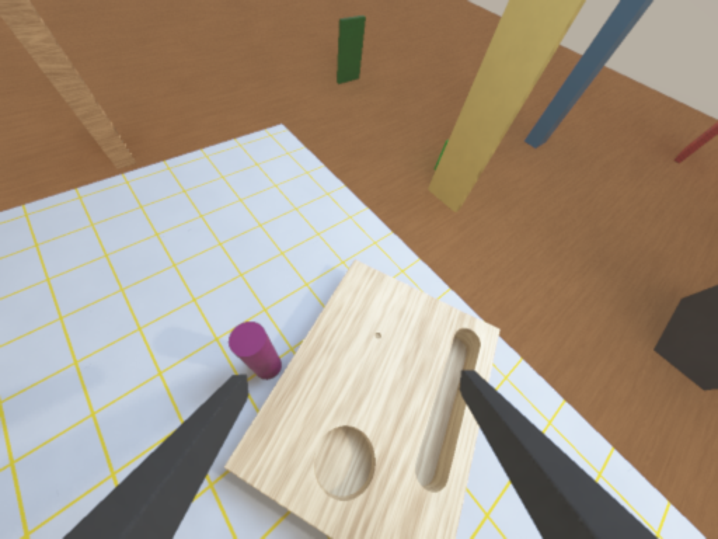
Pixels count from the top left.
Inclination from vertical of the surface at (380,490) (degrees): 90
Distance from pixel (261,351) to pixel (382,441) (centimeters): 9
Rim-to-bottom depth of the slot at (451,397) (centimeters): 2
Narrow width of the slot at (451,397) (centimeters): 2
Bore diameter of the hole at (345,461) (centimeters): 3
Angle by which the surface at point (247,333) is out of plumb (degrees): 90
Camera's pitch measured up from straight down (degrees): 32
